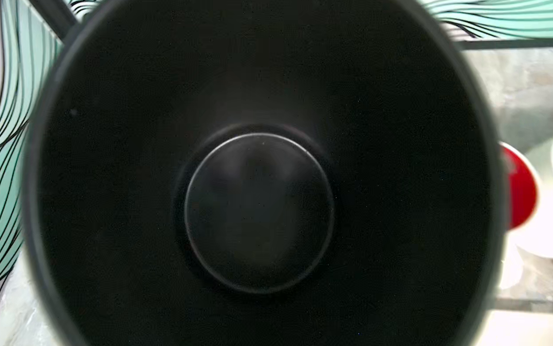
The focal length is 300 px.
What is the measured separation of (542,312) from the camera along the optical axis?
0.910 ft

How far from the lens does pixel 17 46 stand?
39.1cm

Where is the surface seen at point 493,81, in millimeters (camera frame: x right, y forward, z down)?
(275, 396, -108)

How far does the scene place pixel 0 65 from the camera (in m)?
0.369

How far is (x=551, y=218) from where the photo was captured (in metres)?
0.255

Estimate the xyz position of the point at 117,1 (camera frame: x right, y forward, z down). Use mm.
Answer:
(-34, 63, -34)

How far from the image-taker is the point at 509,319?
10.74 inches

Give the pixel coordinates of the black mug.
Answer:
(259, 210)

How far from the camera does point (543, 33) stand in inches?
17.14

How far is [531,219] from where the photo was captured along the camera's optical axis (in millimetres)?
237

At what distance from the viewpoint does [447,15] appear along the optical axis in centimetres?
42.9
